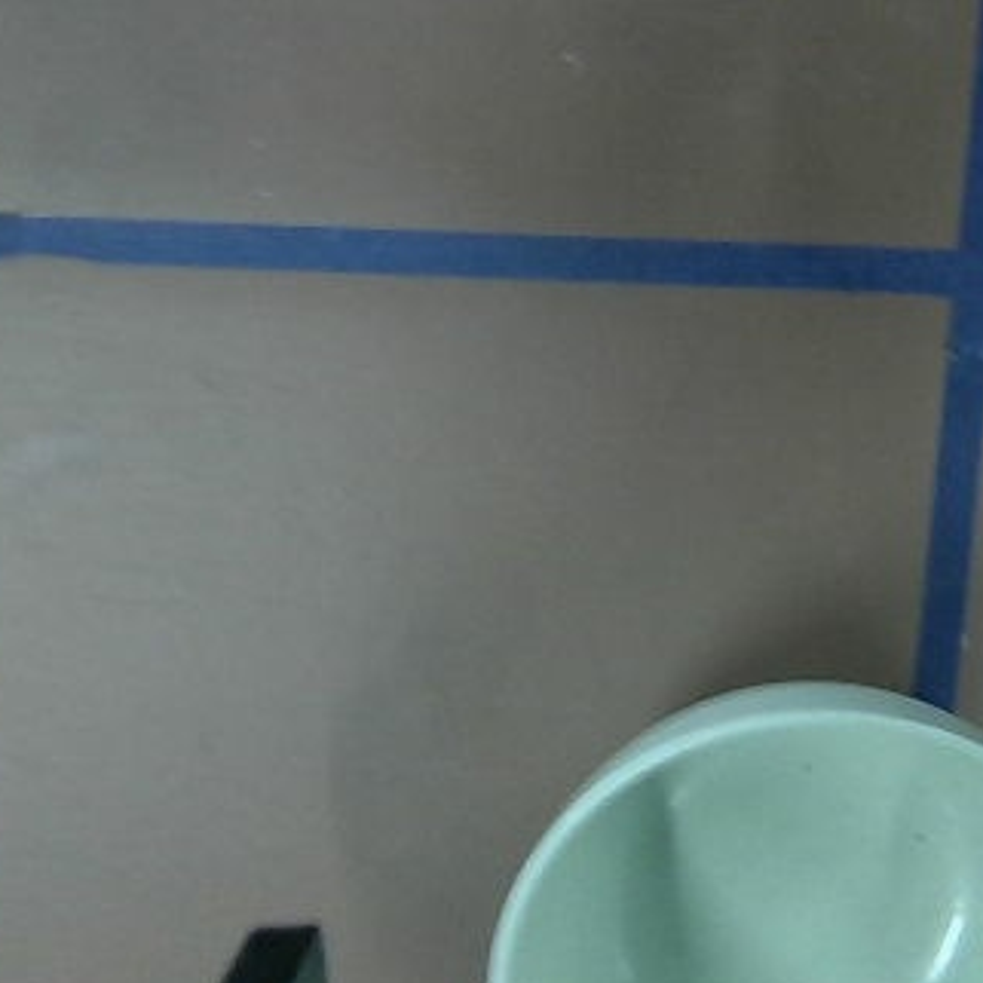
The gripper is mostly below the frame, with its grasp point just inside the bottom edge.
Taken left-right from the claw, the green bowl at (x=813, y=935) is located 2.7 cm right.
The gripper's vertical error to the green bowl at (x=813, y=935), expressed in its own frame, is 8.0 cm down.
